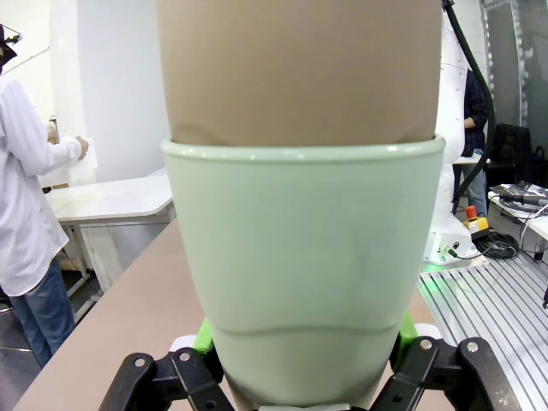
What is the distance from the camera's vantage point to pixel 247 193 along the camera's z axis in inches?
2.39

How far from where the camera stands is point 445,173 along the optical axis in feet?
2.407

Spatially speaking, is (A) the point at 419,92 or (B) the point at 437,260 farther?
(B) the point at 437,260

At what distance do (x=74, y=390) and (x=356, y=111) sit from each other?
0.483 meters

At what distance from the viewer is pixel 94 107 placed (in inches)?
68.28

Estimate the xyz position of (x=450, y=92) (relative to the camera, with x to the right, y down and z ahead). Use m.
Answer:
(0.446, -0.299, 0.660)

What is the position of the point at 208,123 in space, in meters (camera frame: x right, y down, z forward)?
(-0.013, -0.018, 0.061)

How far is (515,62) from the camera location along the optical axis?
96.28 inches

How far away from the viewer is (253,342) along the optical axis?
0.080 m

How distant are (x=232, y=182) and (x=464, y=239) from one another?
0.922m

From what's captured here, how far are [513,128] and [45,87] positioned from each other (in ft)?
15.585

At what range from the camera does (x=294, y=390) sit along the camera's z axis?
85 mm

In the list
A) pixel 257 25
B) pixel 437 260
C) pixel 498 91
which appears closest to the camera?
pixel 257 25

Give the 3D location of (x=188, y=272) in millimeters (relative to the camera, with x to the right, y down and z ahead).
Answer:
(-181, 130, 628)

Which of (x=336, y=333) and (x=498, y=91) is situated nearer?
(x=336, y=333)

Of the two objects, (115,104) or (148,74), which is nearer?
(115,104)

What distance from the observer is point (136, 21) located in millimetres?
2149

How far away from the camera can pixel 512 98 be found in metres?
2.624

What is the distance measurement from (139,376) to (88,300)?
99.41 inches

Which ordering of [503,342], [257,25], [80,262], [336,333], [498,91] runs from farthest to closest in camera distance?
[498,91], [80,262], [503,342], [336,333], [257,25]

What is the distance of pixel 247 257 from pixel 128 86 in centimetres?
257.5

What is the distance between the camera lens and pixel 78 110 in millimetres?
1619

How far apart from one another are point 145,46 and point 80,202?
5.888 feet
